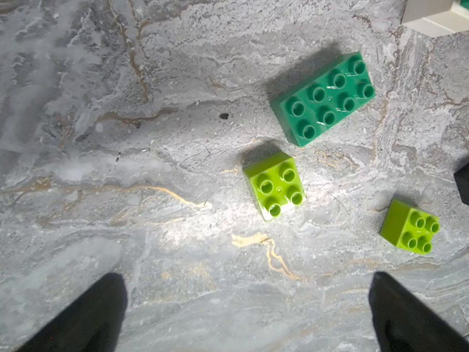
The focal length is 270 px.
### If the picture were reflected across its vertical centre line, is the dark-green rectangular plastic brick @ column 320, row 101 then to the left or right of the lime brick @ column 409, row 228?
right

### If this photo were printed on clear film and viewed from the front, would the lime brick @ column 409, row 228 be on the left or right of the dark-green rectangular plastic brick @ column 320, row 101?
right

